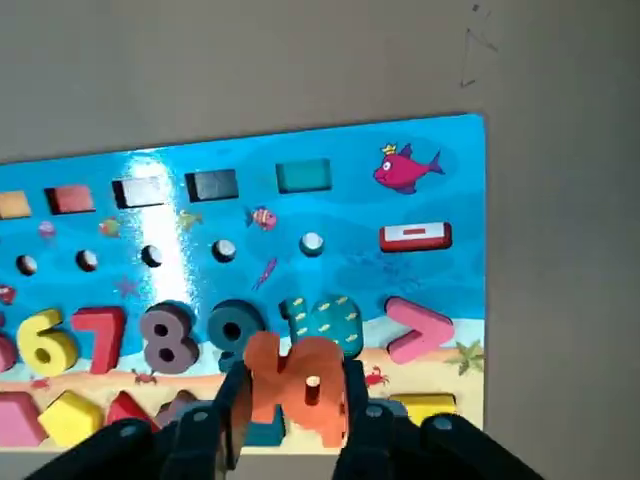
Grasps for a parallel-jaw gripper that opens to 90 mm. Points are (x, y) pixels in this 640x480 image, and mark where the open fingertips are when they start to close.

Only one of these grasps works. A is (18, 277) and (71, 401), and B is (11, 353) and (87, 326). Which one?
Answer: A

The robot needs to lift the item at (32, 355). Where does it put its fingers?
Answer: [[22, 301], [78, 380]]

